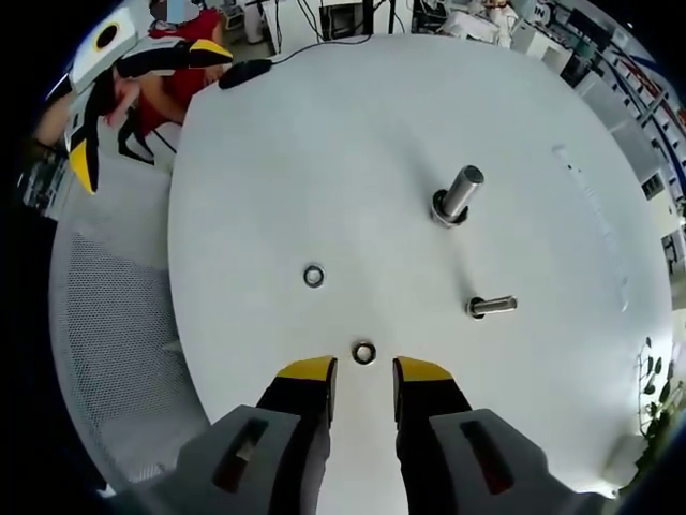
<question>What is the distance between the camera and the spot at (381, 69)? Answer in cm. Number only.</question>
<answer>28.0</answer>
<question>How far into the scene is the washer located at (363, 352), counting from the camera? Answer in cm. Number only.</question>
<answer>17.5</answer>
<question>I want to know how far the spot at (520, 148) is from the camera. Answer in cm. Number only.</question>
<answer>22.7</answer>
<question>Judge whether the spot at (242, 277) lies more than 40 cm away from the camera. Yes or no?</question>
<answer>No</answer>
